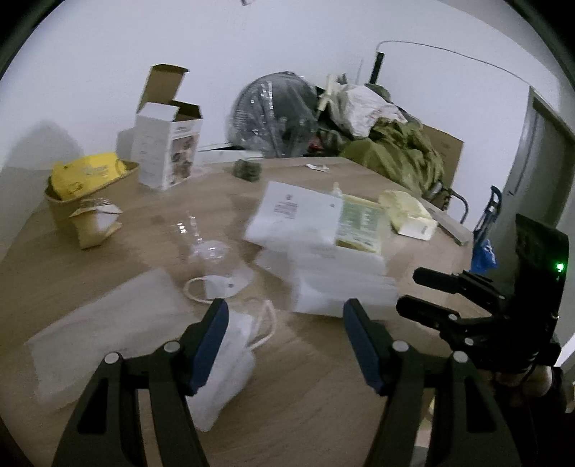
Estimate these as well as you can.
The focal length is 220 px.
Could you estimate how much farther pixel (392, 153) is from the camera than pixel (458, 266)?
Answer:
~42.9 cm
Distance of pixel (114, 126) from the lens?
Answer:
~38.9 cm
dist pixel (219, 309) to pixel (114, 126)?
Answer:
~60.7 cm
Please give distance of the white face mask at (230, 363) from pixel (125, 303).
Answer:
~9.0 cm
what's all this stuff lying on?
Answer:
a brown wooden table
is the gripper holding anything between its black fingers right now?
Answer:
No, the black fingers are empty.
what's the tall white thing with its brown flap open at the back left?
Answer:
an open cardboard box
